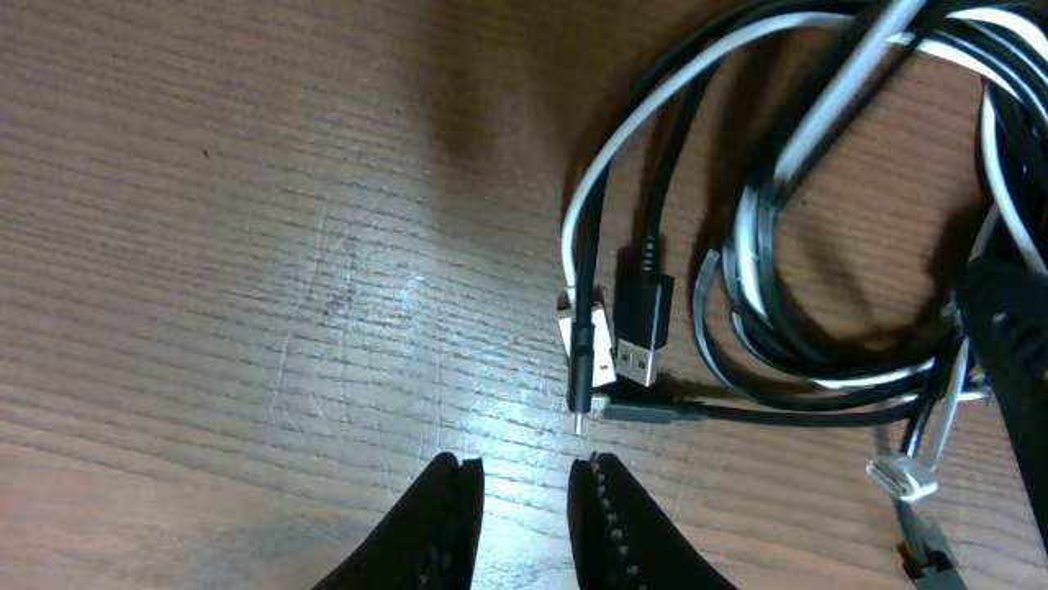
Prompt: Quick check: width of the small USB plug @ [645, 292]? Reply in plain English.
Response: Just about 1.5cm.

Prompt: What depth would a depth sensor at the camera report for the small USB plug @ [645, 292]? Reply in plain English.
Response: Roughly 14.8cm from the viewpoint.

Prompt: Measure longest side of the small USB plug @ [645, 292]. Reply in plain English.
Response: It's about 3.1cm long.

